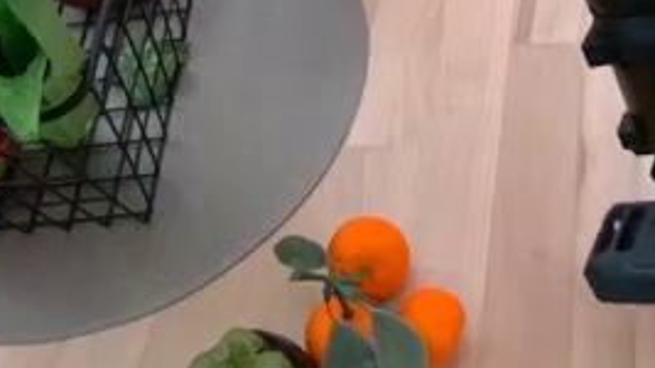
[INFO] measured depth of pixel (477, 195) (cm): 45.3
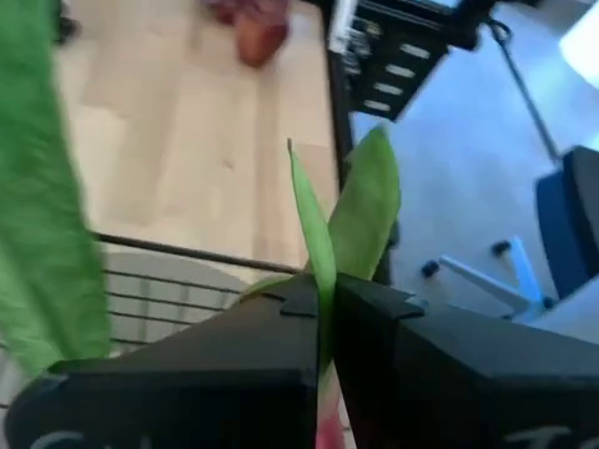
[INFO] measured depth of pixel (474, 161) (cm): 187.4
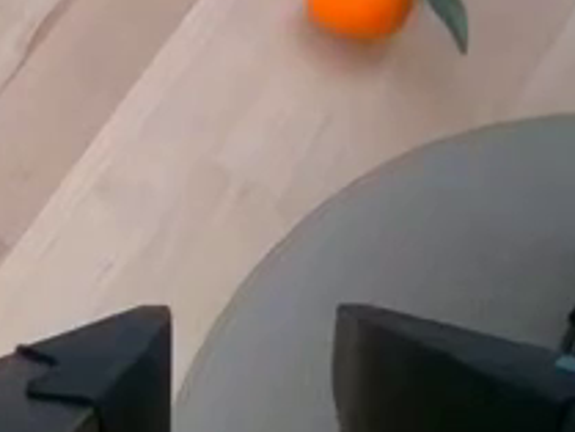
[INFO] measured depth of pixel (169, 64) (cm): 39.4
